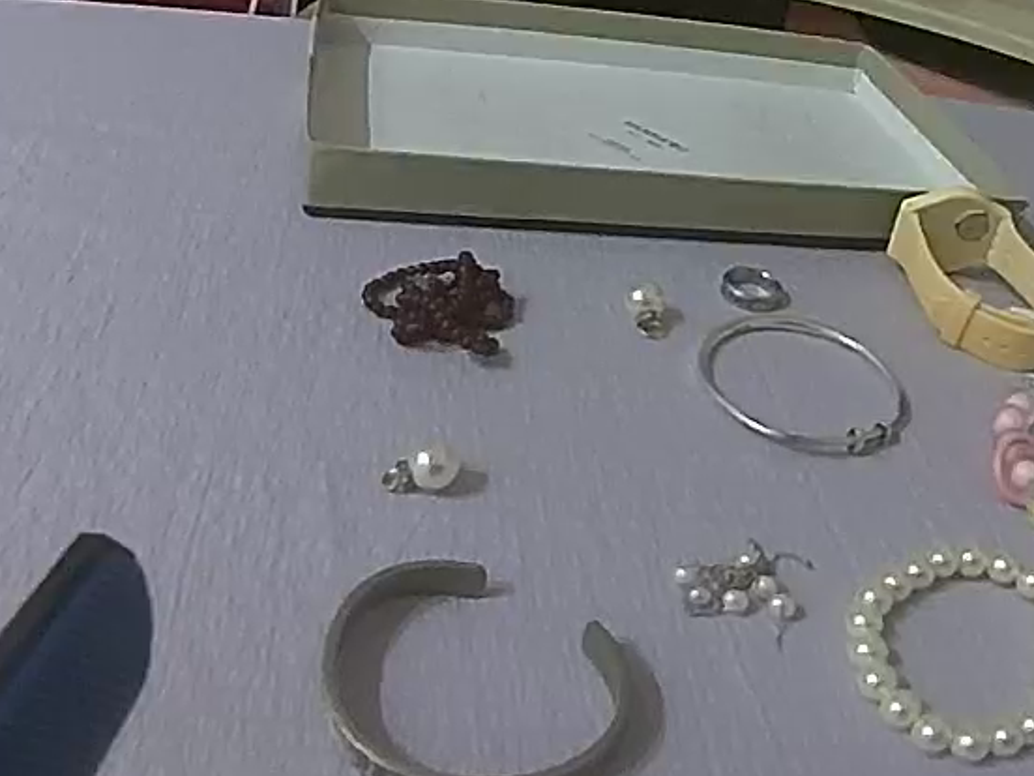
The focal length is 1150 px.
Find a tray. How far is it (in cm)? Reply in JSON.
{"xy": [444, 107], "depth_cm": 51.0}
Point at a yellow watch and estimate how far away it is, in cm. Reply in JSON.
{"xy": [943, 233], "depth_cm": 44.0}
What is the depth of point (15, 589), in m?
0.23
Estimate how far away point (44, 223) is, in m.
0.36
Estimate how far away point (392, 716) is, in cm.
22.4
